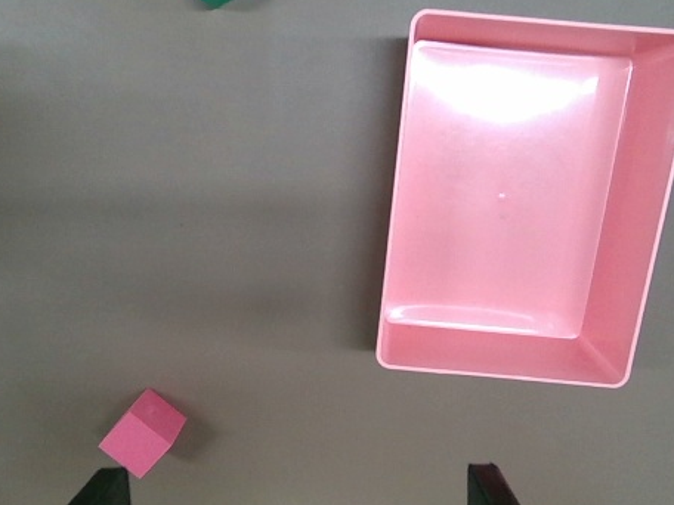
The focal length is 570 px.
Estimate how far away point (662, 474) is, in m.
0.67
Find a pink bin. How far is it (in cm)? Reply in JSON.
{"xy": [543, 126], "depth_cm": 58.0}
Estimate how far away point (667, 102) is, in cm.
50.4
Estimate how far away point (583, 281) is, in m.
0.62
